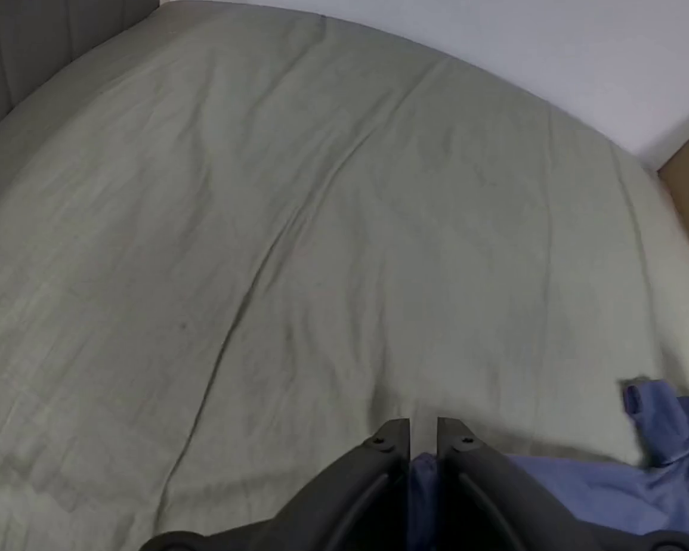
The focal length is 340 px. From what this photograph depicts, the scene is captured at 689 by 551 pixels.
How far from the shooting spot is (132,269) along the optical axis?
25.8 centimetres

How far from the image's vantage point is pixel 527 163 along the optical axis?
0.464m

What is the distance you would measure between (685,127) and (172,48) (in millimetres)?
1275

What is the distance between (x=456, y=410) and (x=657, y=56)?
95.7 cm

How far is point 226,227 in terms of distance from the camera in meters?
0.296

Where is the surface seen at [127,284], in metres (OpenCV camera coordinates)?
(-0.182, 0.006, 0.251)

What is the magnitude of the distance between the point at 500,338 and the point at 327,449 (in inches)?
7.25

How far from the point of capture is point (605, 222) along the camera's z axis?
1.440 feet

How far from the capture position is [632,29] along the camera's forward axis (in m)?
0.447

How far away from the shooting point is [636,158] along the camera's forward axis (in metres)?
0.688

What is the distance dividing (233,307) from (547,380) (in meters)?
0.287

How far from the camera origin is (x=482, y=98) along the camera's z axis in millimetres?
558

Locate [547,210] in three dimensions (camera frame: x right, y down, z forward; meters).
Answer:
(0.280, -0.096, 0.411)

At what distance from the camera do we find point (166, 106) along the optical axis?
1.224 feet

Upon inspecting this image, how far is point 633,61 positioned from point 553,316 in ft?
2.525

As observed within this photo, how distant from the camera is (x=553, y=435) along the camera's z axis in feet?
0.797

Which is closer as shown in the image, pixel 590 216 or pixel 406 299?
pixel 406 299

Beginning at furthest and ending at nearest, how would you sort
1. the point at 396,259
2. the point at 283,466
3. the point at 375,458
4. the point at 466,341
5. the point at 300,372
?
the point at 396,259
the point at 466,341
the point at 300,372
the point at 283,466
the point at 375,458

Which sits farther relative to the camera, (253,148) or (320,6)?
(320,6)

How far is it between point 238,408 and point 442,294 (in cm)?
19.9

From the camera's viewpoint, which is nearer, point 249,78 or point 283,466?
point 283,466

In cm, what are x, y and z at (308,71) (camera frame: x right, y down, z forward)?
(-7.0, -31.4, 47.0)

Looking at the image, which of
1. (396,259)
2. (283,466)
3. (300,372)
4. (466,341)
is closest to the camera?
(283,466)
